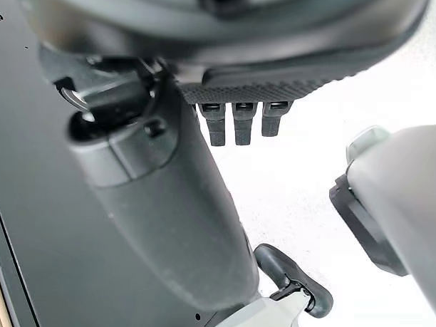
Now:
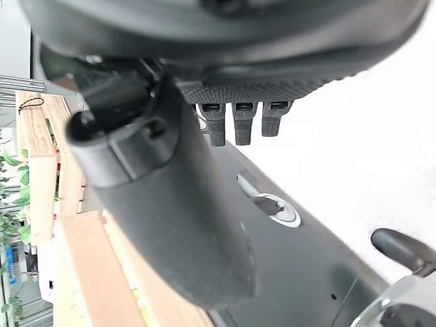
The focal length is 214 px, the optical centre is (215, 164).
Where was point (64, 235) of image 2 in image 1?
out of view
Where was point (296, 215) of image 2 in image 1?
hidden
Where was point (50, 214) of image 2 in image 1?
out of view
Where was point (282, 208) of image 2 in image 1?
hidden
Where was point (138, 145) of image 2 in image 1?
on the gripper
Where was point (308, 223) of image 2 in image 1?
hidden
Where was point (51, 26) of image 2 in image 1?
on the gripper
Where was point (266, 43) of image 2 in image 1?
on the gripper
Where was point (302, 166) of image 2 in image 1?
hidden
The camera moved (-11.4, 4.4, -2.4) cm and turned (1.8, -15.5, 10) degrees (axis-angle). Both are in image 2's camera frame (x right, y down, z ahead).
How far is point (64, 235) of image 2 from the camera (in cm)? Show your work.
In image 1: out of view, so can't triangulate
Depth by eye ≈ 32.6 cm
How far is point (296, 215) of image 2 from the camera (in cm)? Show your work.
In image 1: hidden, so can't triangulate
Depth by eye ≈ 55.3 cm
